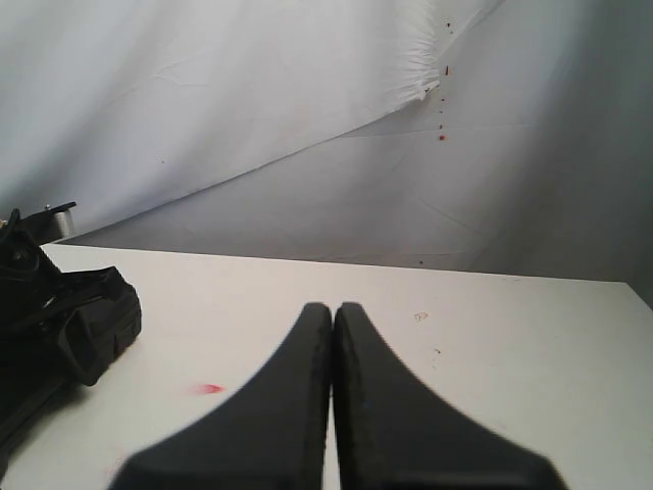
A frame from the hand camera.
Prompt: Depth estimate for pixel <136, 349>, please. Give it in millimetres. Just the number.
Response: 515

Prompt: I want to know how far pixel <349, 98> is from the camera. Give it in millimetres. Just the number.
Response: 868

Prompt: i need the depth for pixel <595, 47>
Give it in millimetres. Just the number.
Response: 798

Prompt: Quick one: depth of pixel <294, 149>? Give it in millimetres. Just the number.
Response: 918

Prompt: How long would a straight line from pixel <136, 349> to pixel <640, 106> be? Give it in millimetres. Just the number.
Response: 832

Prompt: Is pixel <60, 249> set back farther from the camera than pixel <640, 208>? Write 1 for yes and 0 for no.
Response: 0

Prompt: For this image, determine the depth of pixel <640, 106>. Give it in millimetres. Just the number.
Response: 824

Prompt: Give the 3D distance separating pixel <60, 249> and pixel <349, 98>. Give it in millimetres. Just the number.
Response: 513

